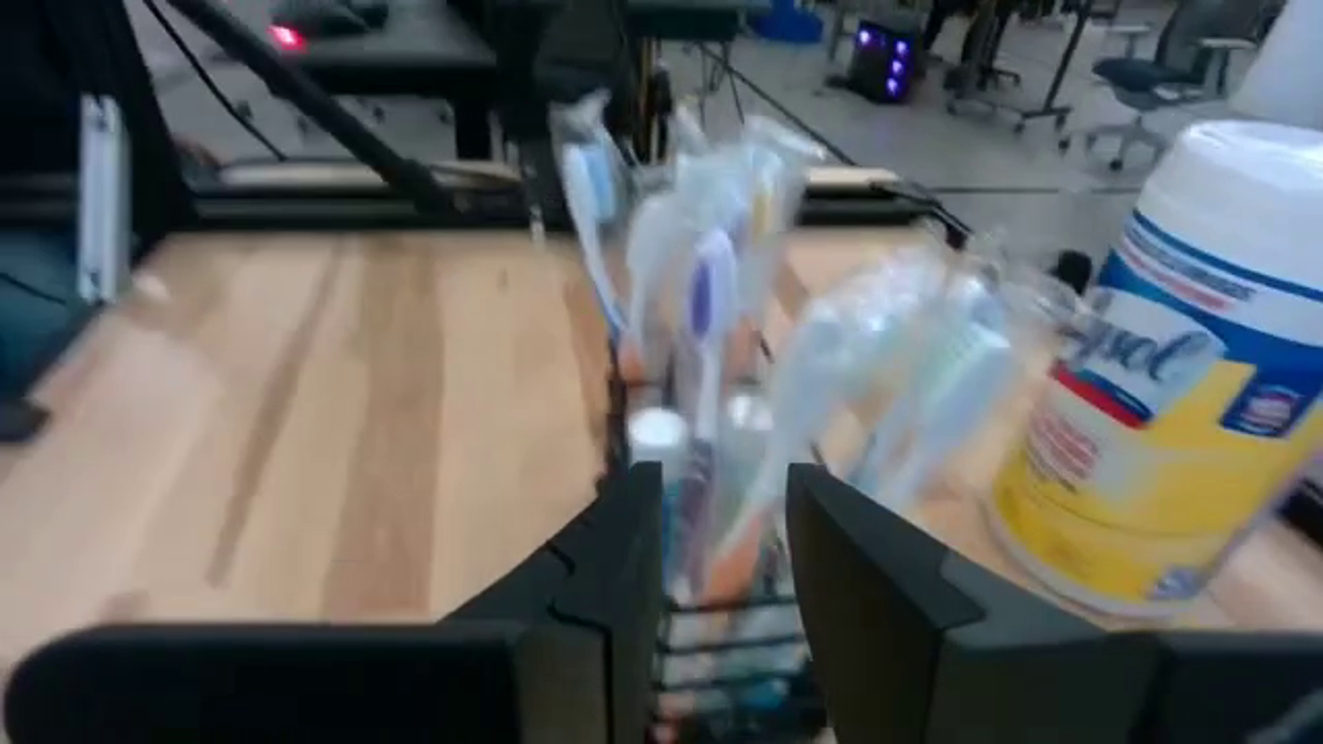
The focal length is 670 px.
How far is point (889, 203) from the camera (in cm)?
72.9
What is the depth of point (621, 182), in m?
0.259
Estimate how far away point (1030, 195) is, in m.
3.523
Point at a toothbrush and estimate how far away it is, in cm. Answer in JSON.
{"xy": [590, 197], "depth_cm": 25.5}
